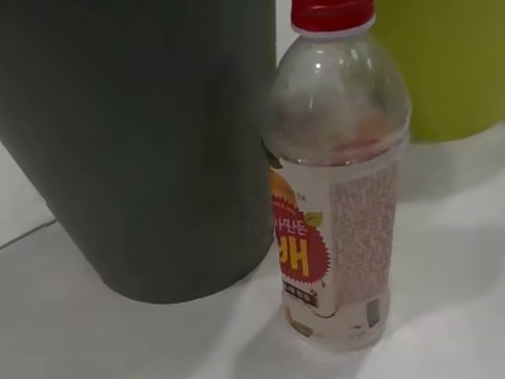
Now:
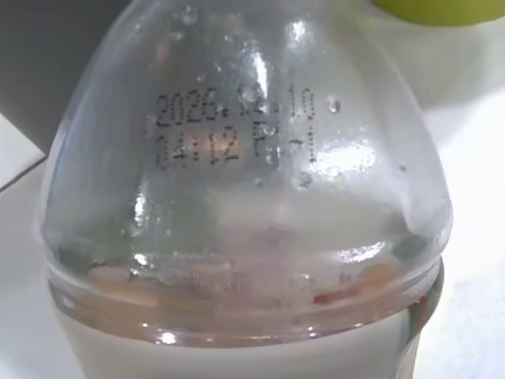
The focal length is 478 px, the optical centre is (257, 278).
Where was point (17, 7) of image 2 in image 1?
[26, 23]
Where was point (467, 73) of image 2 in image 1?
[439, 176]
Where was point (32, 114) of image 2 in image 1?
[28, 138]
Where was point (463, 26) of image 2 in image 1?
[434, 141]
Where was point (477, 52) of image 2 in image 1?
[447, 161]
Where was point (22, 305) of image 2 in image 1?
out of view
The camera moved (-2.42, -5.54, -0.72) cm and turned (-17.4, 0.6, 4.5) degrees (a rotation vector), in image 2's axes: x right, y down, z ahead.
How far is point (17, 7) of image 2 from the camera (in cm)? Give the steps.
Same point in image 1: (26, 23)
Lens distortion: small
With the camera's turn undone = (26, 23) rotated by (17.4, -0.6, -4.5) degrees = (-70, -183)
Parallax in y = -183 - 7 = -190 px
Pixels from centre = -183 - 278 = -461 px
Depth = (focal length × move down - pixels from centre × move ahead) / parallax = (478 × (-5.54) - (-461) × (-0.72)) / (-190) = (-2648.12 - 331.92) / (-190) = -2980.04 / (-190) = 15.7 cm
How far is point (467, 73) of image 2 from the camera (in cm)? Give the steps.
Same point in image 1: (439, 176)
Lens distortion: small
With the camera's turn undone = (439, 176) rotated by (17.4, -0.6, -4.5) degrees = (440, -7)
Parallax in y = -7 - 73 = -80 px
Pixels from centre = -7 - 278 = -285 px
Depth = (focal length × move down - pixels from centre × move ahead) / parallax = (478 × (-5.54) - (-285) × (-0.72)) / (-80) = (-2648.12 - 205.2) / (-80) = -2853.32 / (-80) = 35.7 cm
